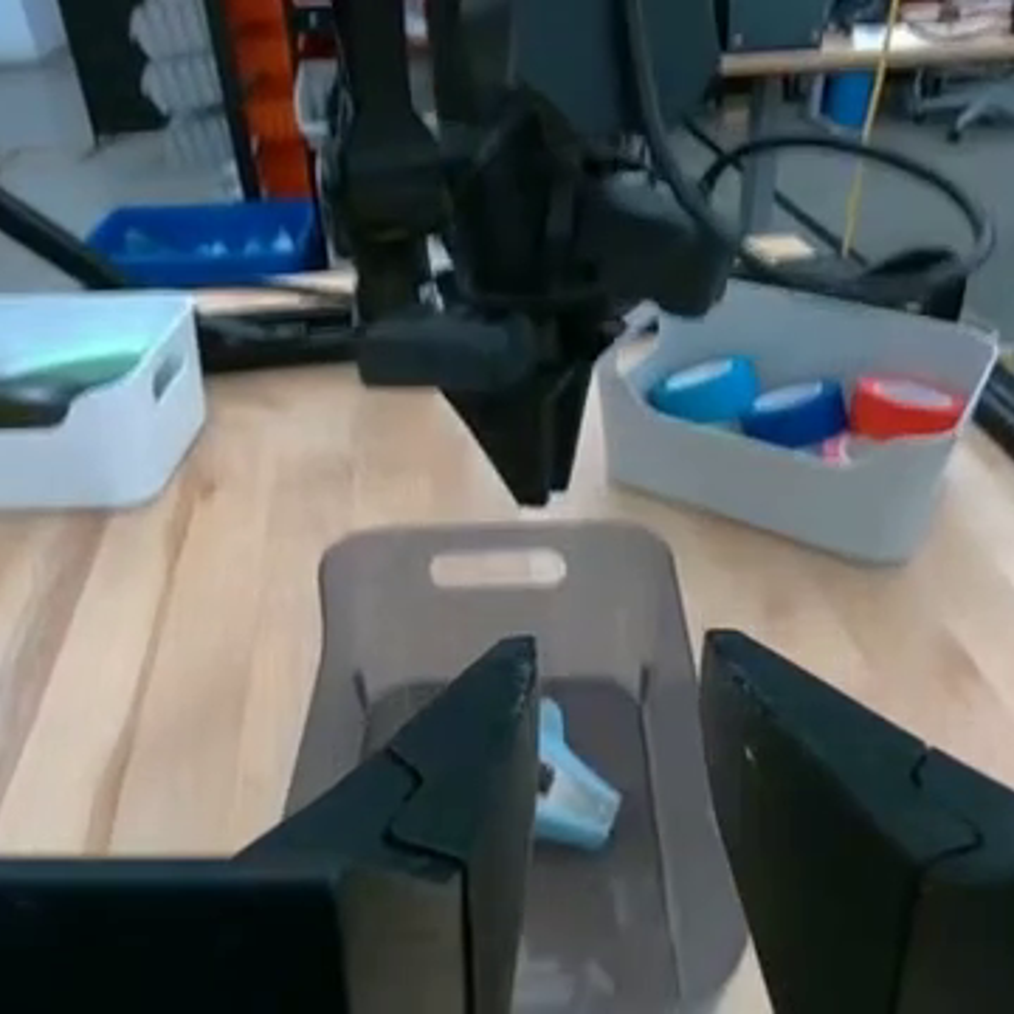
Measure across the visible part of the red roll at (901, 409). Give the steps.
True size ≈ 6.0 cm
Edge pixels: (849, 409), (964, 409)
Apparent size = 964 − 849 = 115 px
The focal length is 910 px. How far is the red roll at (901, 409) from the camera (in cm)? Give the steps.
Depth = focal length × true size / apparent size = 910 × 6.0 / 115 = 47.5 cm
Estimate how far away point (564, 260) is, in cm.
33.4
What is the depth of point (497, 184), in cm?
32.4
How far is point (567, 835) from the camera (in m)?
0.335
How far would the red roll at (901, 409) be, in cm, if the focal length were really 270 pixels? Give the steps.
Depth = focal length × true size / apparent size = 270 × 6.0 / 115 = 14.1 cm
